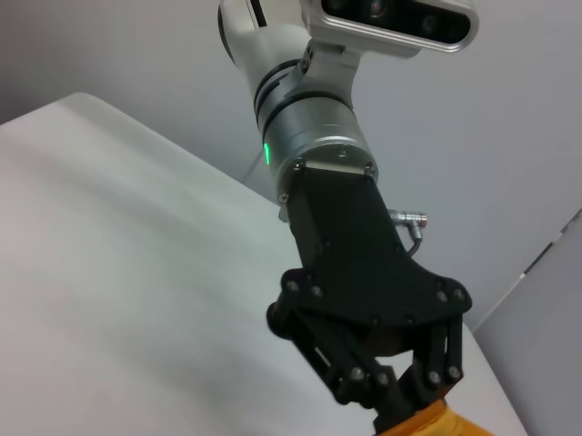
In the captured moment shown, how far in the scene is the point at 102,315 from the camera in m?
0.408

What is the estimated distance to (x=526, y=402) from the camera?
761 millimetres

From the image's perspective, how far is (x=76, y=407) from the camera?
33.5cm

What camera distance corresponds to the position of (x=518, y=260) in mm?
887

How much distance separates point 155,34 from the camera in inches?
28.76

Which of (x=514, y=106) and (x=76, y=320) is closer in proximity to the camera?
(x=76, y=320)

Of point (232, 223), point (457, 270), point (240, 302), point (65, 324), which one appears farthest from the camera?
point (457, 270)

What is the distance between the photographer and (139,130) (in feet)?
2.449

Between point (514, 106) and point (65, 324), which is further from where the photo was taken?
point (514, 106)

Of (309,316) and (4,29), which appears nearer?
(309,316)

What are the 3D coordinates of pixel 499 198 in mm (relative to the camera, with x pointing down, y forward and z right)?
(-32, 839, 307)

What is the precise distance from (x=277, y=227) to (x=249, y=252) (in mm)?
126

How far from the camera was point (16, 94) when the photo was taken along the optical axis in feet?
2.501

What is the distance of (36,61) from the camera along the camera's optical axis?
744mm

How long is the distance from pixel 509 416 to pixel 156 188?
54.4 centimetres

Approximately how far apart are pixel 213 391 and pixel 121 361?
0.073 metres

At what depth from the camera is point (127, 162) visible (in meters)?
0.644

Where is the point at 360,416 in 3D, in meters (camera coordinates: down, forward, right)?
(0.178, 0.498, 0.057)

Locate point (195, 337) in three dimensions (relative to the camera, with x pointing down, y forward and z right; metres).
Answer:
(0.097, 0.452, -0.083)

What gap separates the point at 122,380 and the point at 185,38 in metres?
0.503

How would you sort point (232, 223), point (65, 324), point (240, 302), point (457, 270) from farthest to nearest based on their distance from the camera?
point (457, 270) > point (232, 223) > point (240, 302) > point (65, 324)

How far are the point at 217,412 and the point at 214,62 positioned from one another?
49.8 centimetres

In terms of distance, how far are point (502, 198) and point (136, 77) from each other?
1.836 ft
